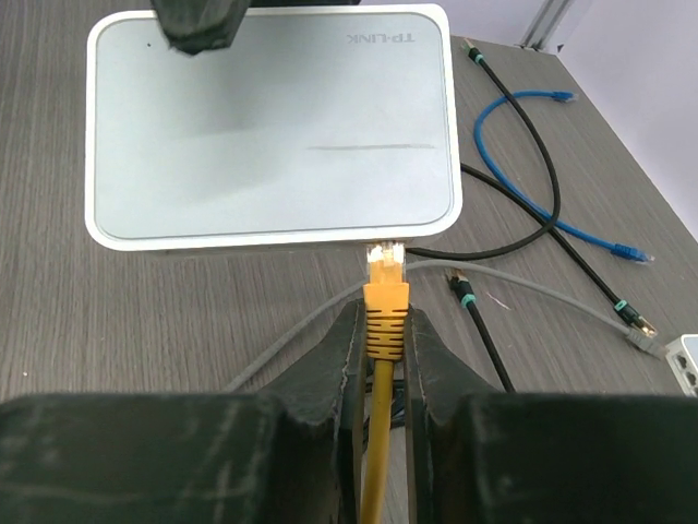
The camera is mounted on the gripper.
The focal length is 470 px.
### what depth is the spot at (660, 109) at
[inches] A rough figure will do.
23 in

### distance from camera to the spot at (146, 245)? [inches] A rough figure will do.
5 in

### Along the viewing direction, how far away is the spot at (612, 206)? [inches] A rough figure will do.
21 in

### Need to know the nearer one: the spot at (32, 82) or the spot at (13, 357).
the spot at (13, 357)

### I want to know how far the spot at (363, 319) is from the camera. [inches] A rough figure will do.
5 in

